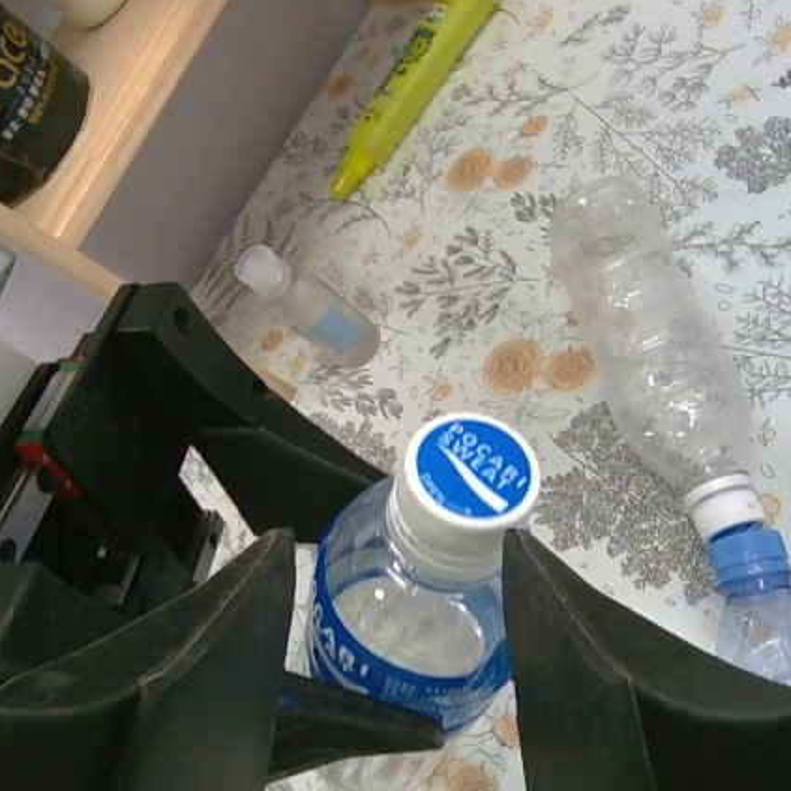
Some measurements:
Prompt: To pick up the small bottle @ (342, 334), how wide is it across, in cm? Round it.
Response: 4

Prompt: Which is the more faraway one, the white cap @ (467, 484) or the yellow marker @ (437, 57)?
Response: yellow marker

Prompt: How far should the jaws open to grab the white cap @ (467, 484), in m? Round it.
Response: 0.03

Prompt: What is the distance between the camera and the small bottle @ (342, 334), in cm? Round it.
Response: 52

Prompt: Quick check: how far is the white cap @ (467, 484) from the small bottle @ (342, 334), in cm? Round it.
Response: 38

